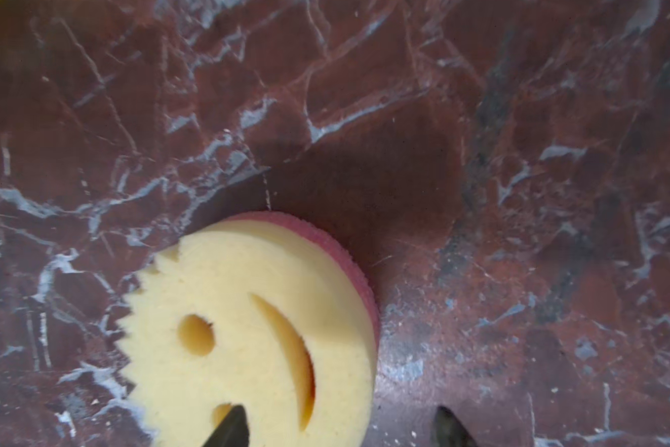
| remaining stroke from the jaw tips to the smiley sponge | 0.032 meters |
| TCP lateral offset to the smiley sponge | 0.029 meters left |
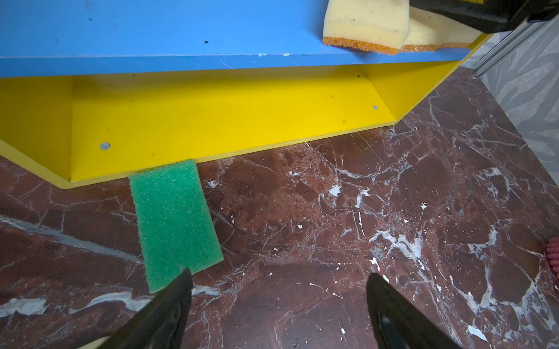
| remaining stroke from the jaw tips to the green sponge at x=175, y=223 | 0.102 meters |
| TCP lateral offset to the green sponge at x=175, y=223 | 0.106 meters left |
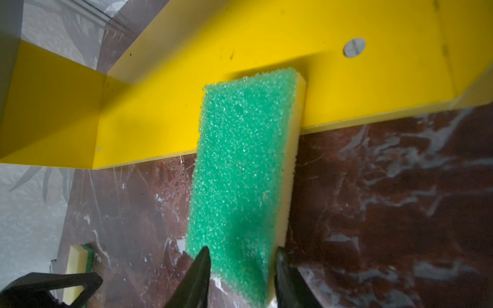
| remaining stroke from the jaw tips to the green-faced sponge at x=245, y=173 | 0.022 meters |
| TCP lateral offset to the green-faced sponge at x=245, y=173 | 0.004 meters right |
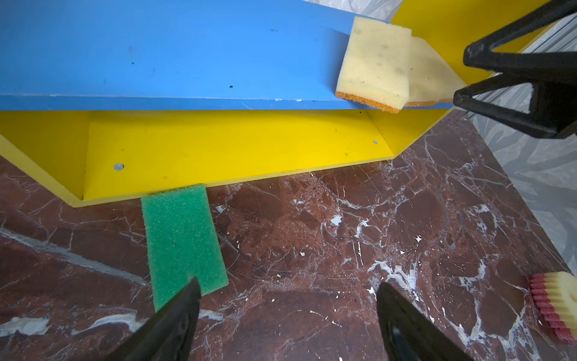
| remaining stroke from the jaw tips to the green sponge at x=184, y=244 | 0.108 meters |
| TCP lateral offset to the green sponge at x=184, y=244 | 0.110 meters left |
